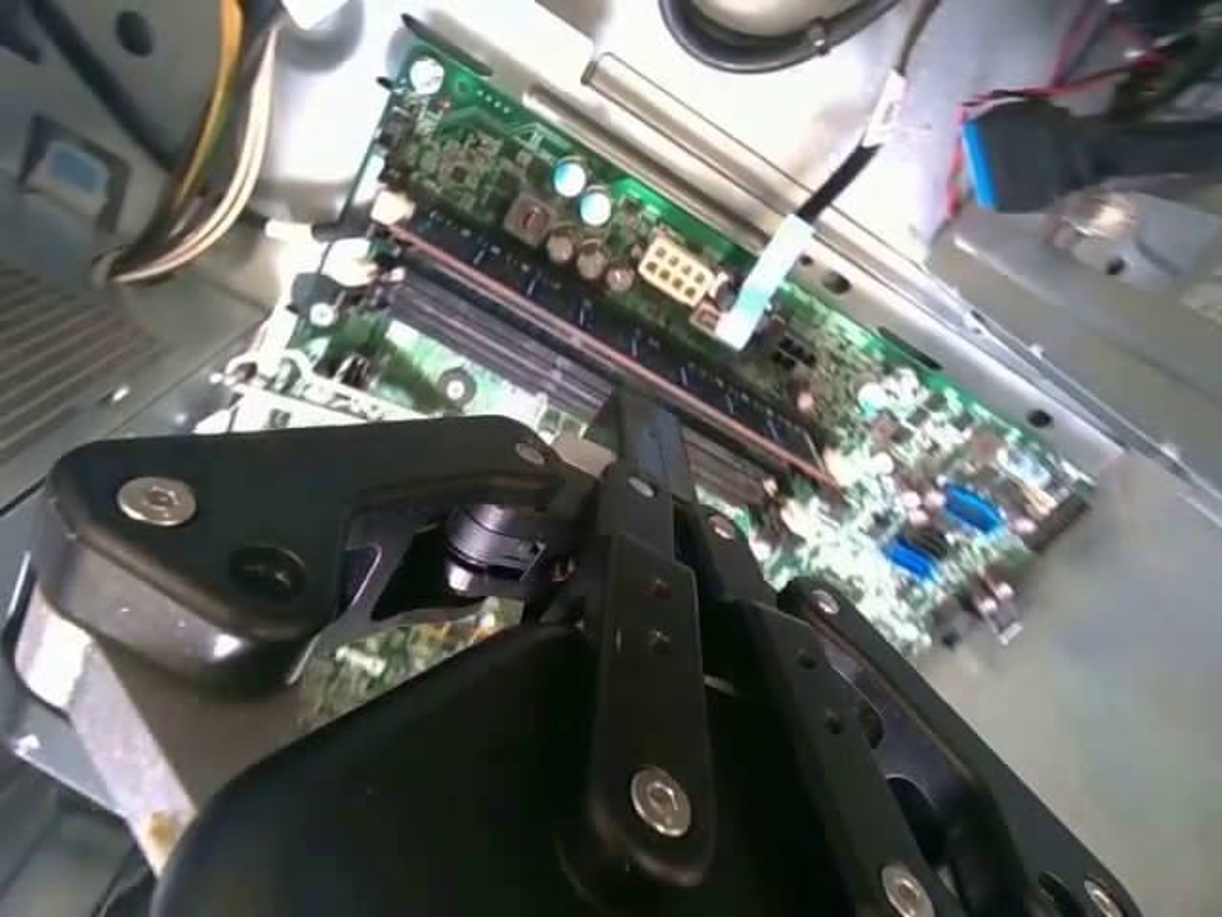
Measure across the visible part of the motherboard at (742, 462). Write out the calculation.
Real span ≈ 23.7 cm
Edges: (363, 249), (1021, 619)
Span in pixels = √((1021 − 363)² + (619 − 249)²) = 755 px
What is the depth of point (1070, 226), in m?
0.164
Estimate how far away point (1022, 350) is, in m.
0.169
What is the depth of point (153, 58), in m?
0.196
